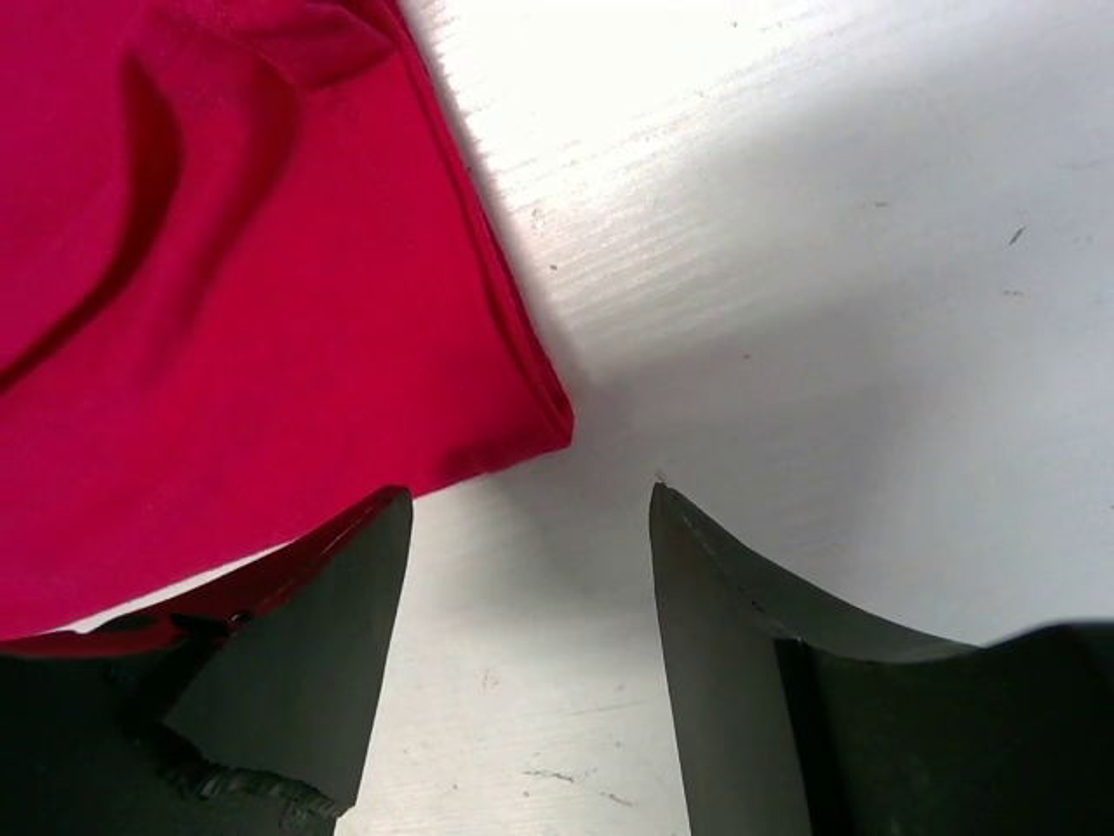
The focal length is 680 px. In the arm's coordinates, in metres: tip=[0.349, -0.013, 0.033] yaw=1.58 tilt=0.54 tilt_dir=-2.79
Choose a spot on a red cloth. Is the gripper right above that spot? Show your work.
Red cloth: at (265, 323)
Spot straight below the gripper: (550, 461)
Offset right in the picture ≈ -0.071 m
Offset up in the picture ≈ 0.033 m
Picture right, in the arm's axes = (cos(yaw), sin(yaw)) = (cos(1.58), sin(1.58)) = (-0.009, 1.000)
Picture up, in the arm's axes = (-sin(yaw), cos(yaw)) = (-1.000, -0.009)
Move = offset right × picture right + offset up × picture up = -0.071 × (-0.009, 1.000) + 0.033 × (-1.000, -0.009) = (-0.032, -0.071) m
Target = tip + move = (0.349, -0.013) + (-0.032, -0.071) = (0.317, -0.084) m
Distance to move = √((-0.032)² + (-0.071)²) = 0.078 m
Lined up (within 0.02 m)? 0.078 ≥ 0.02, so no
